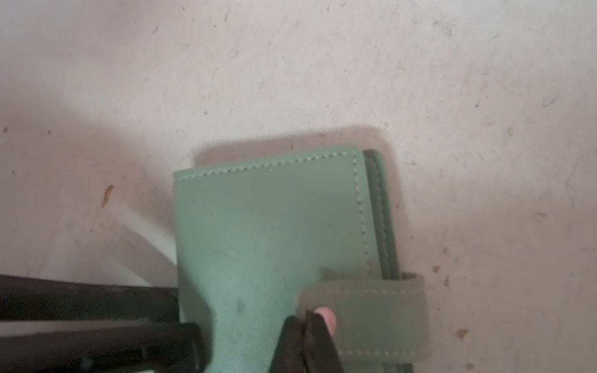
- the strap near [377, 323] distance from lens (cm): 10.7
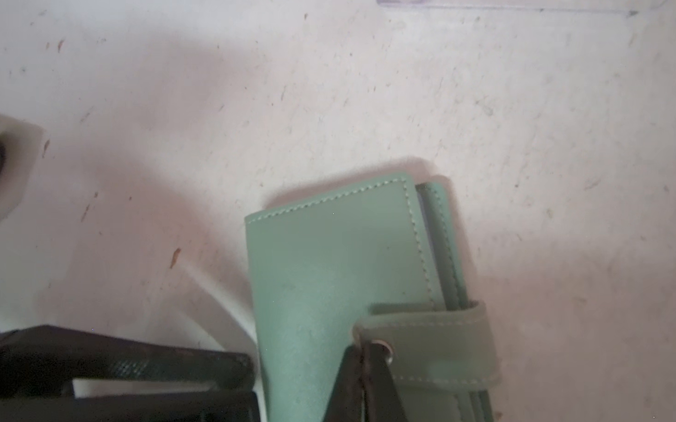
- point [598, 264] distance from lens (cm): 9.6
